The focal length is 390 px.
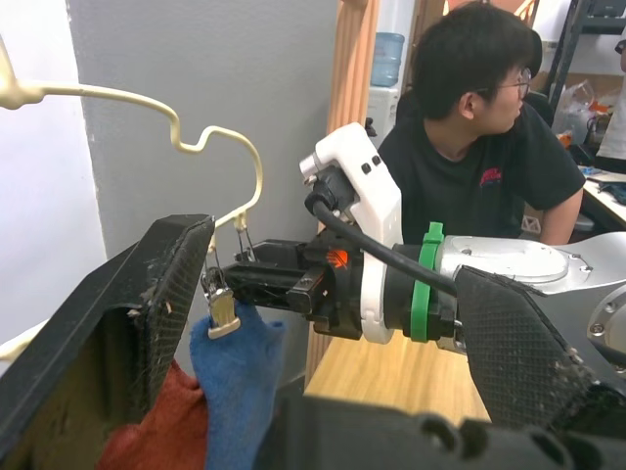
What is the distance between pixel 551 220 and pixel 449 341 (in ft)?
2.87

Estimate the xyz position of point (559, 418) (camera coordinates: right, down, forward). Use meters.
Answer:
(0.042, 0.031, 0.065)

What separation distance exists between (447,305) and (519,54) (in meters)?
0.70

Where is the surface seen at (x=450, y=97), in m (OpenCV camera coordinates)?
(0.277, -0.272, 0.763)

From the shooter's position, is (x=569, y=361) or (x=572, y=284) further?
(x=572, y=284)

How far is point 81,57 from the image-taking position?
0.60 m

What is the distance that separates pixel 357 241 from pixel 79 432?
4.71 inches

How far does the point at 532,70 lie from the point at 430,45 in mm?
203

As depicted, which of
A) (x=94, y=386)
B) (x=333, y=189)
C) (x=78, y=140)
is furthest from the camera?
(x=78, y=140)

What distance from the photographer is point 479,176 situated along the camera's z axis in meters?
0.87

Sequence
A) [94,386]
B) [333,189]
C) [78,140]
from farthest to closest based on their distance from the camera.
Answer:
[78,140], [333,189], [94,386]

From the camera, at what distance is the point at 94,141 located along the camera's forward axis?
2.236ft

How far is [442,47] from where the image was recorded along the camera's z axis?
732 mm

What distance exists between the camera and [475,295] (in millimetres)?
97

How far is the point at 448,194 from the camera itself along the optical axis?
872mm

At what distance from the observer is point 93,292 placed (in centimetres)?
6.5

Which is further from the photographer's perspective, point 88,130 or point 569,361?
point 88,130

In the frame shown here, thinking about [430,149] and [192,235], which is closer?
[192,235]

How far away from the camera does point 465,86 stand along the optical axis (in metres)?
0.74

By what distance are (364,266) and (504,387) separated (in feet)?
0.40

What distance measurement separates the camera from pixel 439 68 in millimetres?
743

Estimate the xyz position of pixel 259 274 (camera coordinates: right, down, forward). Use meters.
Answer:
(-0.028, 0.022, 0.212)

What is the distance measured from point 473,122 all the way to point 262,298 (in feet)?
2.38
